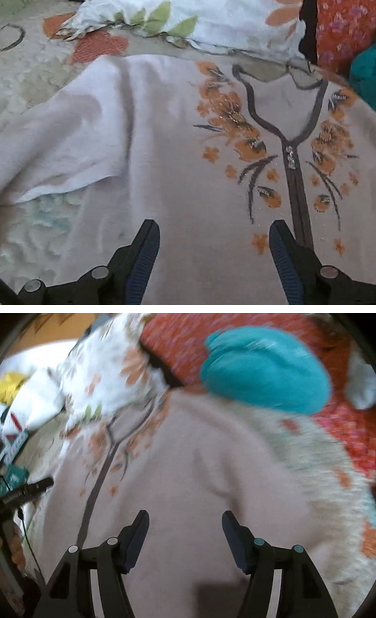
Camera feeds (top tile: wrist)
Measure pixel [148, 183] to pixel [177, 79], straight line.
A: 73.8 cm
B: 15.7 cm
C: 34.0 cm

B

Guess how far pixel [177, 79] is from the lens.
A: 119.2 cm
B: 30.5 cm
C: 235.6 cm
D: 60.3 cm

B

Do you think pixel [143, 180] or pixel [296, 28] is closer to the camera?
A: pixel [143, 180]
B: pixel [296, 28]

A

Let me know the depth of pixel [26, 290].
A: 6.3 cm
B: 3.5 cm

A

Less than 11 cm from the camera: is that where pixel [348, 200] is?
A: No
B: Yes

A

Depth to pixel [302, 0], please.
A: 70.6 cm
B: 153.8 cm
C: 32.4 cm
D: 335.1 cm

C

